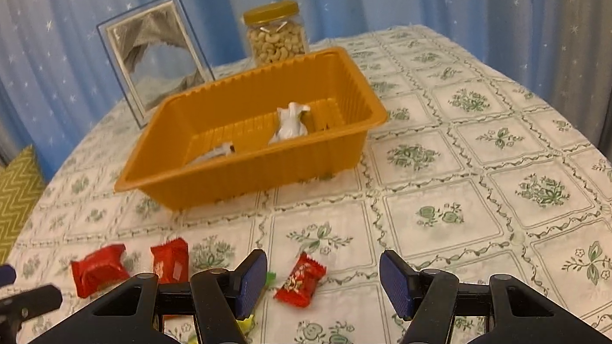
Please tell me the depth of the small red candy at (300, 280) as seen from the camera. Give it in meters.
0.213 meters
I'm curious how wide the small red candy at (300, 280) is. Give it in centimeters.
2.0 centimeters
